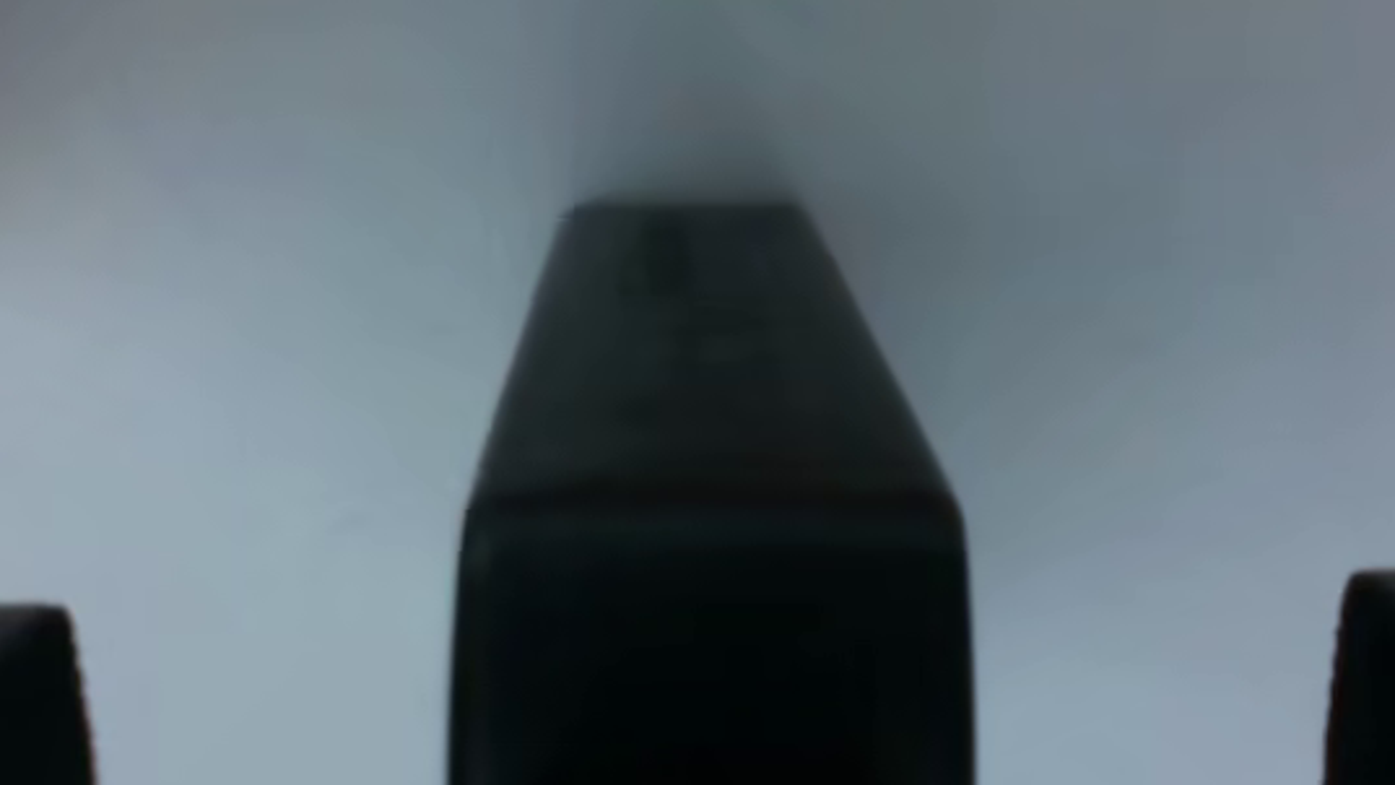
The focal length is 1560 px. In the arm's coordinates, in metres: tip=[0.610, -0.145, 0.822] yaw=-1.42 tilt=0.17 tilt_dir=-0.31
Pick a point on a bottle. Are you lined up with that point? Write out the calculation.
Bottle: pixel (697, 495)
Where the gripper would land: (719, 675)
Gap right in the image ~ -0.003 m
Gap up in the image ~ 0.021 m
Image right, in the arm's axes = (cos(yaw), sin(yaw)) = (cos(-1.42), sin(-1.42)) = (0.150, -0.989)
Image up, in the arm's axes = (-sin(yaw), cos(yaw)) = (0.989, 0.150)
Move = gap right * image right + gap up * image up = -0.003 * (0.150, -0.989) + 0.021 * (0.989, 0.150) = (0.020, 0.006) m
New position = tip + move = (0.610, -0.145) + (0.020, 0.006) = (0.630, -0.139) m
Distance to move = sqrt(0.020**2 + 0.006**2) = 0.021 m
Lined up (within 0.02 m)? 0.021 >= 0.02, so no
